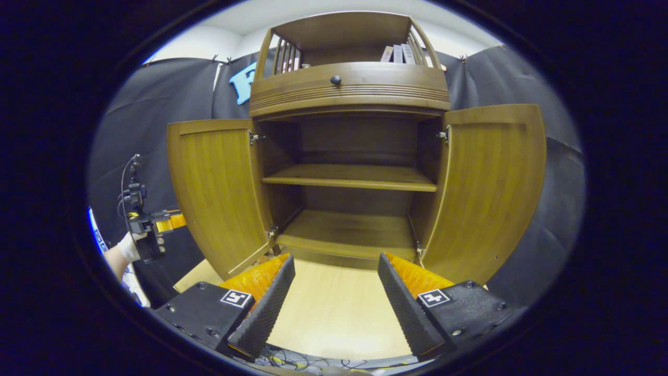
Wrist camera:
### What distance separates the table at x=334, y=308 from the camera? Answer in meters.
0.387 meters

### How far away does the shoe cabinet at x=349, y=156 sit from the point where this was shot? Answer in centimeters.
74.3 centimeters

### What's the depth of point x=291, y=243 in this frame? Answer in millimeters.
600 millimeters

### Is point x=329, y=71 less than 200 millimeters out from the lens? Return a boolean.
false

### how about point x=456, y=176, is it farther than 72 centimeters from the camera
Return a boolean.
false

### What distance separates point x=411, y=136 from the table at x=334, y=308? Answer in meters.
0.804 meters

